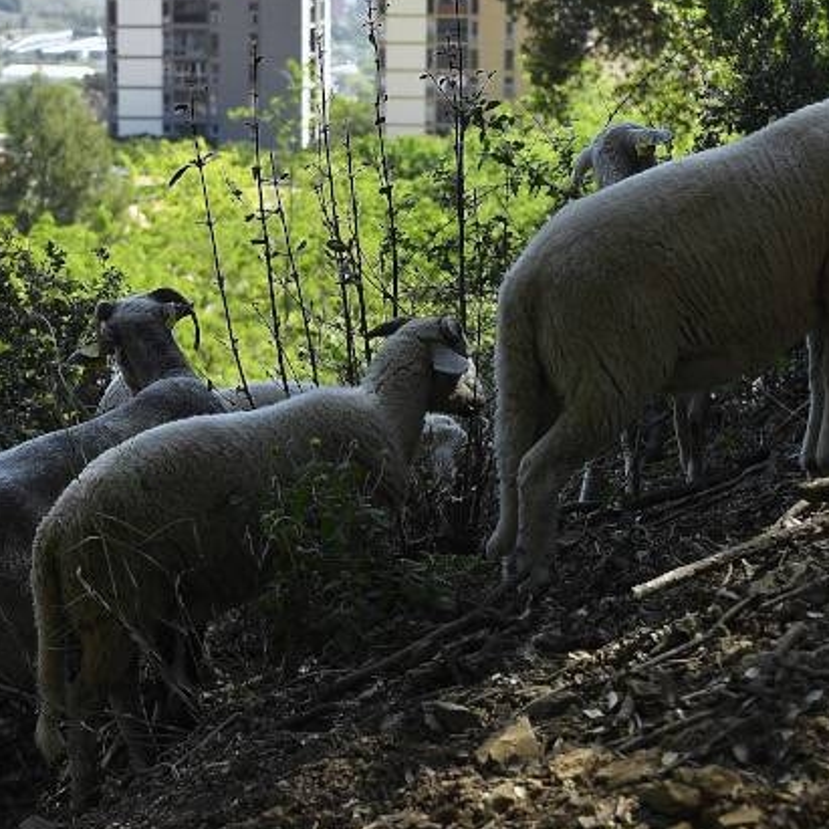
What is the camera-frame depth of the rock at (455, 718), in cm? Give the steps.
Opposite edges: (422, 714), (481, 721)
Physical span across the view ≈ 15.2 cm
Apparent span = sqrt((481 - 422)^2 + (721 - 714)^2) = 59 px
Focal length ≈ 1980 px
Depth = focal length * physical span / apparent span = 1980 * 15.2 / 59 = 510.1 cm
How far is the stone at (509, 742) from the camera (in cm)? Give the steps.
Opposite edges: (478, 762), (535, 727)
Physical span across the view ≈ 16.1 cm
Apparent span = sqrt((535 - 478)^2 + (762 - 727)^2) = 67 px
Depth = focal length * physical span / apparent span = 1980 * 16.1 / 67 = 475.8 cm
